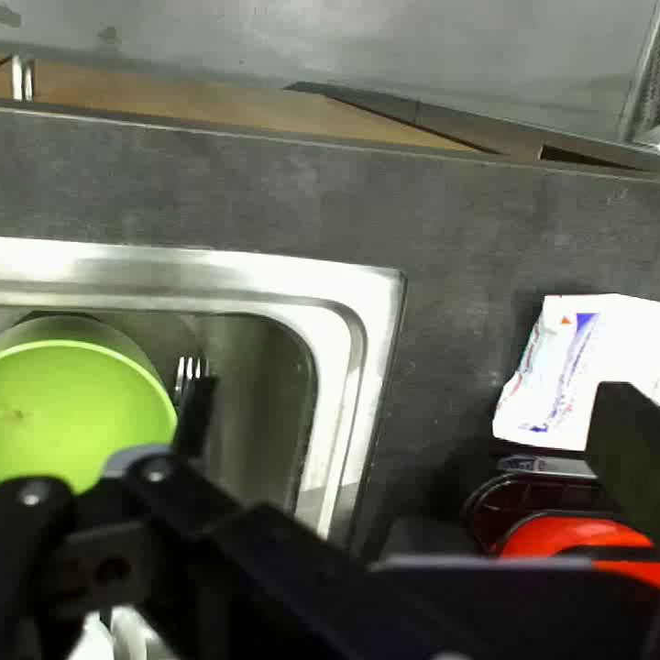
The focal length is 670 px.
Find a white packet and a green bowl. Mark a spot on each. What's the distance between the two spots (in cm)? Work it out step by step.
White packet: at (607, 337), depth: about 42.3 cm
Green bowl: at (57, 401), depth: about 45.0 cm
Offset in the image plane: about 35.7 cm
Depth offset = 45.0 - 42.3 = 2.7 cm
Straight-line distance = sqrt(offset in the image plane^2 + depth offset^2) = sqrt(35.7^2 + 2.7^2) = 35.8 cm
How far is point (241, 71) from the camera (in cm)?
111.8
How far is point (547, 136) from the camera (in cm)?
56.0
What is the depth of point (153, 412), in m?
0.43
